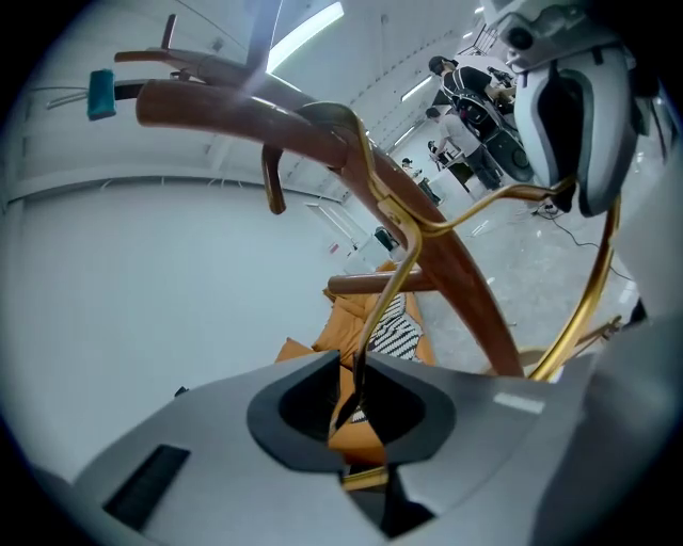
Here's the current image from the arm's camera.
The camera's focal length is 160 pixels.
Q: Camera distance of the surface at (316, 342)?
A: From the viewpoint of this photo, the surface at (316, 342) is 103.3 cm away.
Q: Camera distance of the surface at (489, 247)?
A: From the viewpoint of this photo, the surface at (489, 247) is 134.7 cm away.
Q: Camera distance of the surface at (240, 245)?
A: From the viewpoint of this photo, the surface at (240, 245) is 127.5 cm away.
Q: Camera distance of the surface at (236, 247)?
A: From the viewpoint of this photo, the surface at (236, 247) is 122.2 cm away.
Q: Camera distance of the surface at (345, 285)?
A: From the viewpoint of this photo, the surface at (345, 285) is 13.4 cm away.
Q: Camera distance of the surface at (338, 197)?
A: From the viewpoint of this photo, the surface at (338, 197) is 526.5 cm away.
